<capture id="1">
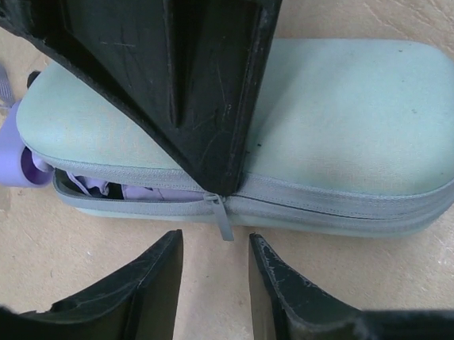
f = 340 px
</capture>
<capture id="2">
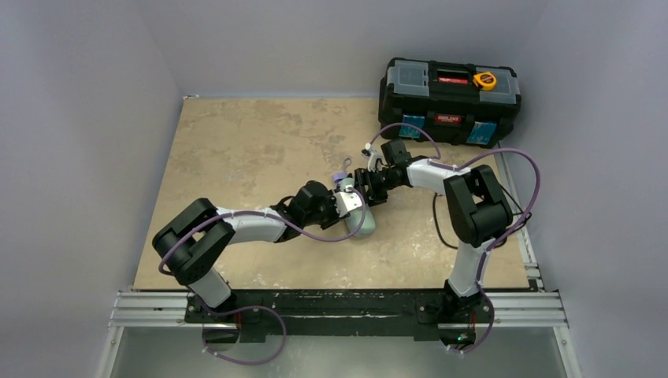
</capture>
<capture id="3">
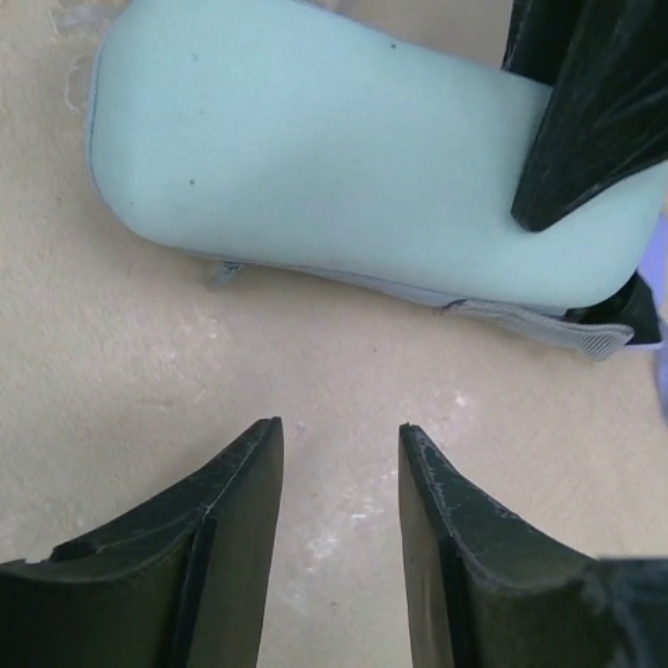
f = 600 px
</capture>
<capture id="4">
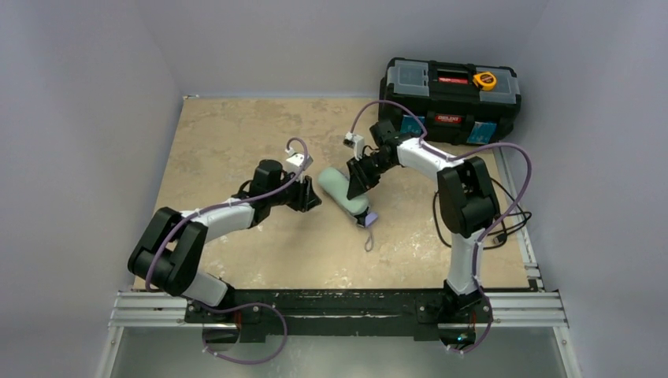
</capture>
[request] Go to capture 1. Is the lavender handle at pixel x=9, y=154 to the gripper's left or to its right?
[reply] left
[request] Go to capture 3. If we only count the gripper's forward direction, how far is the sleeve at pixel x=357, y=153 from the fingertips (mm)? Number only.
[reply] 61
